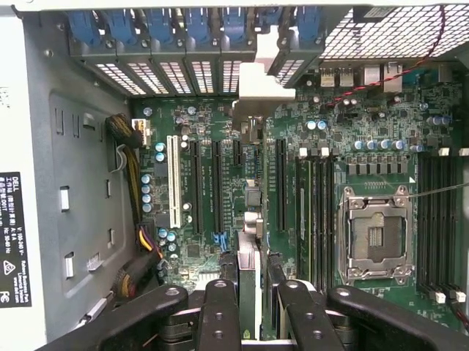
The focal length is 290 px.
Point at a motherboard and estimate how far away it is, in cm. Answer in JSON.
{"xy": [338, 167], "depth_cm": 28.3}
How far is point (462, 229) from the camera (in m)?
0.291
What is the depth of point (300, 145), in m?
0.279
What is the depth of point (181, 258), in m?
0.281
